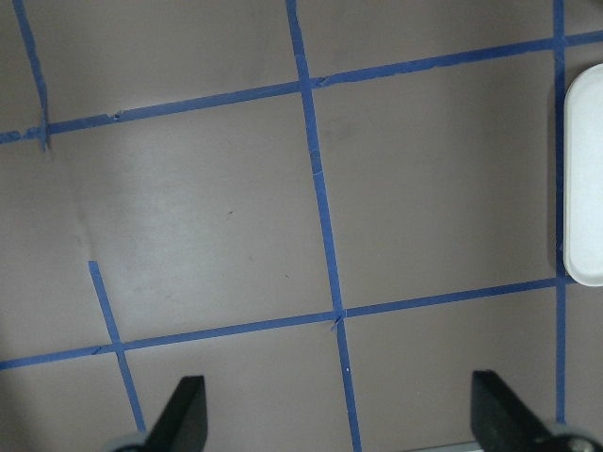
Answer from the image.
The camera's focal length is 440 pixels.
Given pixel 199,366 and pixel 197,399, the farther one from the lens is pixel 199,366.
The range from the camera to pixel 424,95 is 41.5 centimetres.
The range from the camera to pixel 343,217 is 44.6 centimetres.
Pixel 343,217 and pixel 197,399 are 32.6 centimetres apart.
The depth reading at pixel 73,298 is 46.7 centimetres.
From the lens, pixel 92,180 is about 43.4 centimetres away.
